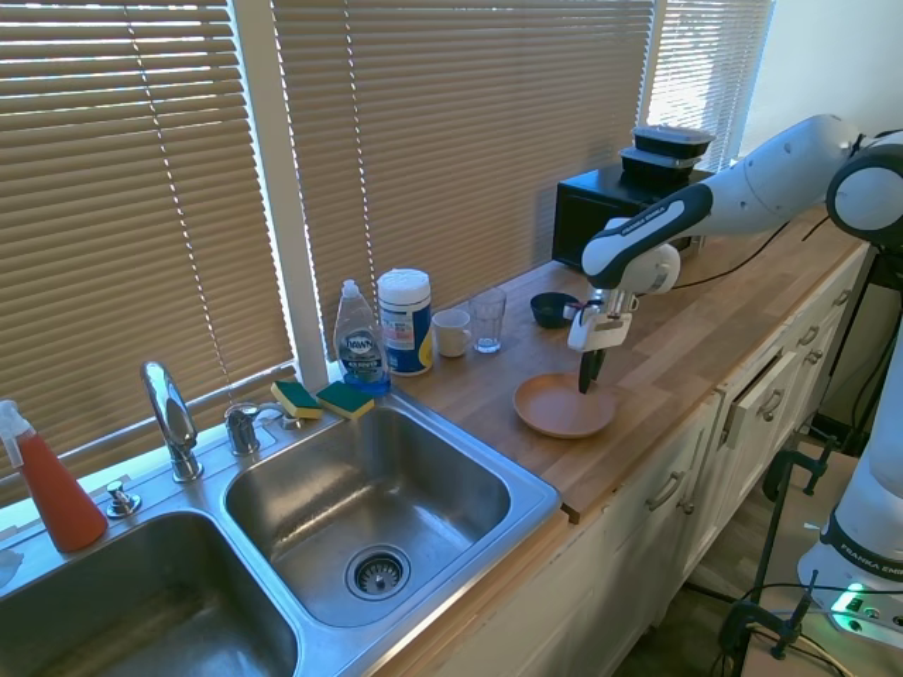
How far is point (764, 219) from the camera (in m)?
0.783
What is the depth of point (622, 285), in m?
0.964
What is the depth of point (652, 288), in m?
0.986
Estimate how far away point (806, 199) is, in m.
0.737
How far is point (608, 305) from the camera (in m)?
1.069
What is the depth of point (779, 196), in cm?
74.4
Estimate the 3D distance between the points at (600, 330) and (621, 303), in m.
0.064
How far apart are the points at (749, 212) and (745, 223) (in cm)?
2.0
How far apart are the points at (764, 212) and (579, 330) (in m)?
0.368
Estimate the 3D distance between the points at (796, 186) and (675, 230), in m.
0.162
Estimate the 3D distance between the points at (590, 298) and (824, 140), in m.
0.471
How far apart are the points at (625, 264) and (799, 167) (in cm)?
27.7
